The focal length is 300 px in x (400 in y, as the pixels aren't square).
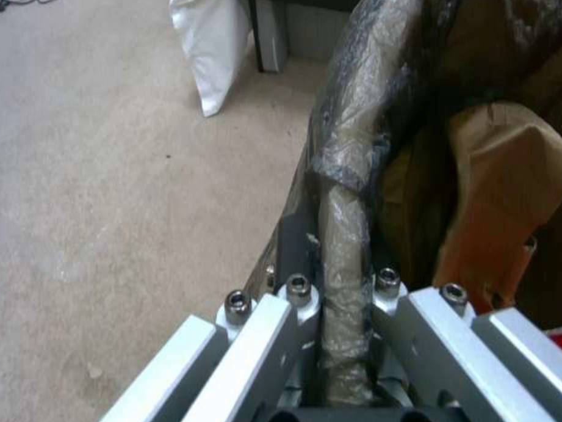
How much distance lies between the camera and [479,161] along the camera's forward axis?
142 millimetres

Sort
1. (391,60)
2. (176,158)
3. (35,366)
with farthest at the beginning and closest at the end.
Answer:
(176,158)
(35,366)
(391,60)

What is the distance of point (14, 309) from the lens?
590 mm

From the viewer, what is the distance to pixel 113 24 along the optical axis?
121.1cm

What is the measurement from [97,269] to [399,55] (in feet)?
2.184

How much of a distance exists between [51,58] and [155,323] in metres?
1.042

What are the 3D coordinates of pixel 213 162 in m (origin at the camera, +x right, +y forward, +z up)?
(-0.166, 0.736, 0.089)

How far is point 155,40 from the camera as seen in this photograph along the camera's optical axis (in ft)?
3.620

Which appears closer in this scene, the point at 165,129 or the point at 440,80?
the point at 440,80

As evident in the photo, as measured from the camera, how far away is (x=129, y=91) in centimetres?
94.5

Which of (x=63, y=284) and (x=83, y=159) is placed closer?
(x=63, y=284)

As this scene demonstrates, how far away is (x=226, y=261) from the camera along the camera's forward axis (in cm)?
59.3

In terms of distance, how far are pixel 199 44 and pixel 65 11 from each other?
3.370 feet

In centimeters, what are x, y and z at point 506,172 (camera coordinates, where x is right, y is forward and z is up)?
(10.7, 14.1, 1.4)

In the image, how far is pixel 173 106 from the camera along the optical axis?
877 mm

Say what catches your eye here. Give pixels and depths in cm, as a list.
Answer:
- brown paper bag [509, 172]: 14.0 cm

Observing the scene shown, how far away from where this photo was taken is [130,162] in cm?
77.1

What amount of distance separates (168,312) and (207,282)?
0.082 m
